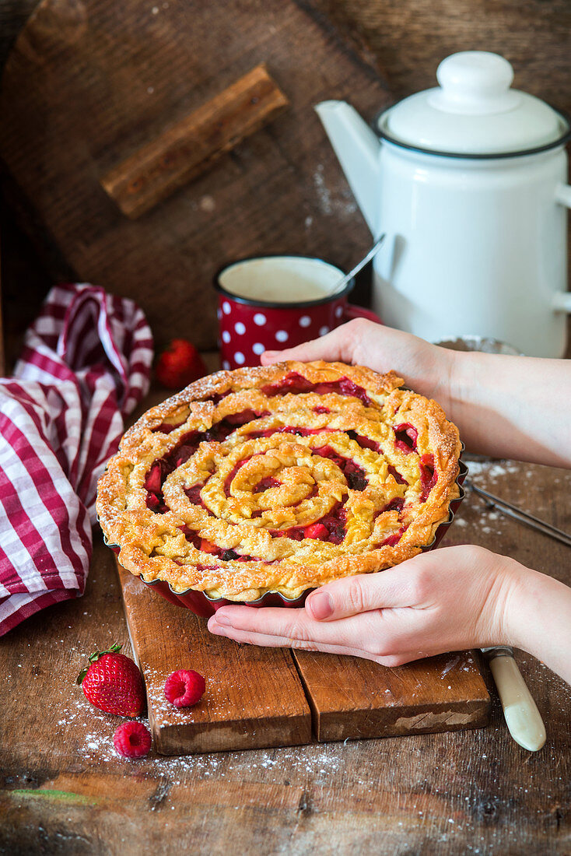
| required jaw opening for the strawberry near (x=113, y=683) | 3.5 cm |
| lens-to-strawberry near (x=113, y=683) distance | 75.8 cm |
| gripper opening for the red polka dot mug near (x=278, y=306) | 8.1 cm |
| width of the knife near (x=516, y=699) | 1.9 cm |
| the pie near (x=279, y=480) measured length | 24.1 cm |
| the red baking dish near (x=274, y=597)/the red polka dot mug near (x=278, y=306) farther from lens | the red polka dot mug |
